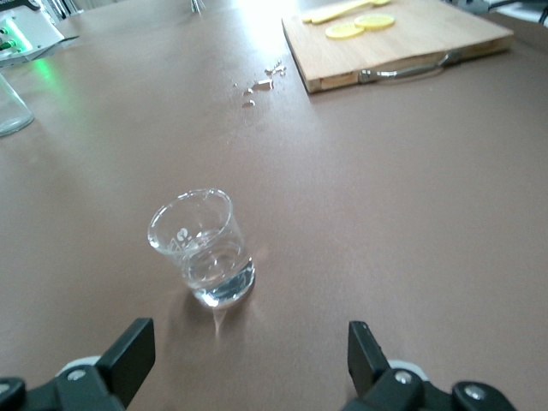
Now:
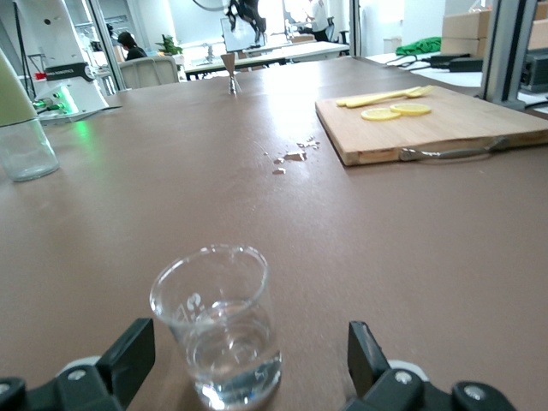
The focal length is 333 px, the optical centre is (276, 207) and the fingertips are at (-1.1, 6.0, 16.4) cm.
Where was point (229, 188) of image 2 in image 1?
[203, 126]
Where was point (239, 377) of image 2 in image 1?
[225, 281]
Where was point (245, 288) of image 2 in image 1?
[218, 220]
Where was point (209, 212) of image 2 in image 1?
[187, 153]
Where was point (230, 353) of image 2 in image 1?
[216, 267]
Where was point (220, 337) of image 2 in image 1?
[206, 257]
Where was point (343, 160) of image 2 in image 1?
[307, 87]
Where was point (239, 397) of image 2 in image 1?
[226, 295]
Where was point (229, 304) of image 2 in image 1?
[209, 233]
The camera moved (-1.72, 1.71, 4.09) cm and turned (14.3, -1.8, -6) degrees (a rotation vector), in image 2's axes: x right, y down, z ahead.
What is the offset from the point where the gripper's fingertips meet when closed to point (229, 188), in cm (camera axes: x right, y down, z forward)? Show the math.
Same point in image 1: (203, 126)
Lens distortion: small
With the camera's turn undone = (203, 126) rotated by (-14.3, 1.8, 6) degrees = (220, 204)
Shift in y = 204 - 188 = 16 px
Pixels from centre = 204 - 207 = -3 px
Depth = (focal length * move down - pixels from centre * move ahead) / shift = (333 * 1.71 - (-3) * 4.09) / 16 = (569.43 - (-12.27)) / 16 = 581.7 / 16 = 36.4 cm
Right of the camera = (x - centre x) * depth / focal length = (229 - 276) * 36.4 / 333 = -5.1 cm
Down from the camera = (y - centre y) * depth / focal length = (188 - 207) * 36.4 / 333 = -2.1 cm
From the fingertips = (right, down, depth) - fingertips = (-5.1, -2.1, 36.4) - (-1.1, 6.0, 16.4) = (-4.0, -8.1, 20.0) cm
Between the fingers? no
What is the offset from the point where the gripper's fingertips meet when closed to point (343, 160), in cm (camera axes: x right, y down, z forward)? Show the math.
Same point in image 1: (307, 87)
Lens distortion: small
With the camera's turn undone = (307, 87) rotated by (-14.3, 1.8, 6) degrees = (323, 179)
Shift in x = 323 - 343 = -20 px
Pixels from centre = 323 - 276 = 47 px
Depth = (focal length * move right - pixels from centre * move ahead) / shift = (333 * (-1.72) - 47 * 4.09) / (-20) = (-572.76 - 192.23) / (-20) = -764.99 / (-20) = 38.2 cm
Right of the camera = (x - centre x) * depth / focal length = (343 - 276) * 38.2 / 333 = 7.7 cm
Down from the camera = (y - centre y) * depth / focal length = (160 - 207) * 38.2 / 333 = -5.4 cm
From the fingertips = (right, down, depth) - fingertips = (7.7, -5.4, 38.2) - (-1.1, 6.0, 16.4) = (8.8, -11.4, 21.8) cm
Between the fingers? no
